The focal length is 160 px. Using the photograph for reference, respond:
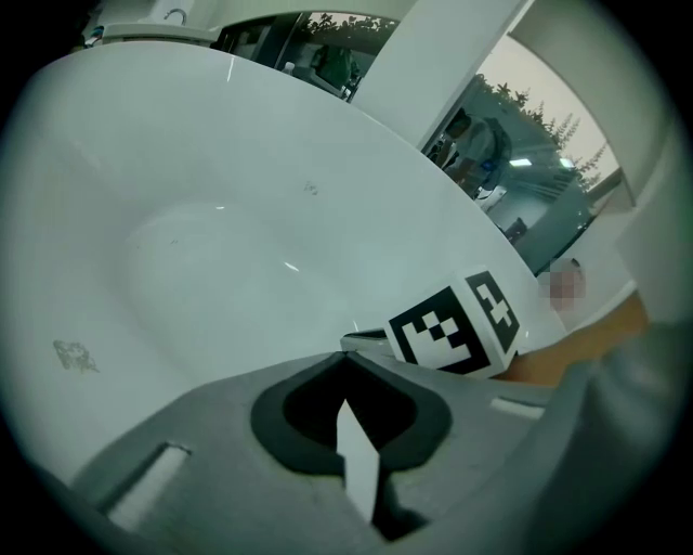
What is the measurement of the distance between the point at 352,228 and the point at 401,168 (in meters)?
0.17

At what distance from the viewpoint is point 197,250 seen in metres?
0.37

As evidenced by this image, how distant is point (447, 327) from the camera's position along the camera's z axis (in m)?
0.09

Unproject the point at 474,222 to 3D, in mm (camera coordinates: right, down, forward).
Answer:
(262, -108, 276)

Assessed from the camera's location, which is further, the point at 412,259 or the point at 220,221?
the point at 220,221

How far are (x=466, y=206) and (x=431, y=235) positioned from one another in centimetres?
9.4

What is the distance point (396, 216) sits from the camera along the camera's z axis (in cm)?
33.9

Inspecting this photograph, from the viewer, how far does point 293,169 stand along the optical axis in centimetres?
37.3

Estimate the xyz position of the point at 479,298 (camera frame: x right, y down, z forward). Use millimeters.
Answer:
(83, 14, 86)

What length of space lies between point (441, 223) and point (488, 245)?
0.11 meters

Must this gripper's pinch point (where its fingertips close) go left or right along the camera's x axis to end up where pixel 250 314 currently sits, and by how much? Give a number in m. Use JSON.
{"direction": "left", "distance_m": 0.262}

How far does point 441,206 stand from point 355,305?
1.090ft

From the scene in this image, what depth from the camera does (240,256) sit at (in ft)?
1.42

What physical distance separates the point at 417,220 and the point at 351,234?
160mm

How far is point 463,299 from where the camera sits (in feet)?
0.28

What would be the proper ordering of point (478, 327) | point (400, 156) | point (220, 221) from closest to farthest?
point (478, 327)
point (400, 156)
point (220, 221)

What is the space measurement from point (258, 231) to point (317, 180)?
0.25 m

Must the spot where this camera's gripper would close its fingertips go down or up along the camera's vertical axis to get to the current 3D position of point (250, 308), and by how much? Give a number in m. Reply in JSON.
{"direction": "down", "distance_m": 0.035}

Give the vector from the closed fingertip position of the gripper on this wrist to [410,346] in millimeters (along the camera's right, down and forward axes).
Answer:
(40, -1, 1)

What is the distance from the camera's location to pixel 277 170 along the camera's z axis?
387 mm

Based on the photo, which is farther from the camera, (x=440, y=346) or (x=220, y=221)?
(x=220, y=221)

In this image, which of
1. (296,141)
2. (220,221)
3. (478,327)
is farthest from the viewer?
(220,221)

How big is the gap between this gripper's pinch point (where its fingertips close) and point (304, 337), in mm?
358

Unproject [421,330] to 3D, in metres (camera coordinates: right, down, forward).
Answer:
(0.053, 0.038, 0.106)

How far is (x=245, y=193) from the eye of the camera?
1.462ft

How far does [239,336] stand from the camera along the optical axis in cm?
35.9

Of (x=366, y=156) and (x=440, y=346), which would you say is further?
(x=366, y=156)
